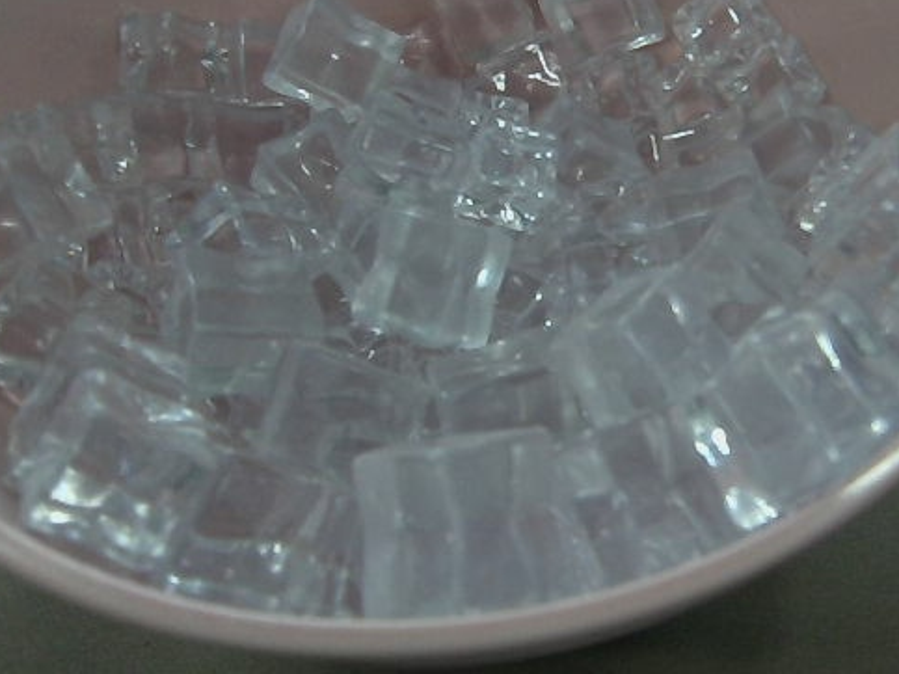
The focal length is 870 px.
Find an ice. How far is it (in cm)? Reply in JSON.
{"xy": [332, 54], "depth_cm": 20.7}
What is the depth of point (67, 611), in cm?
18.8
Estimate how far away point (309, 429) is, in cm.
15.4
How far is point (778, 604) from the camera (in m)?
0.19
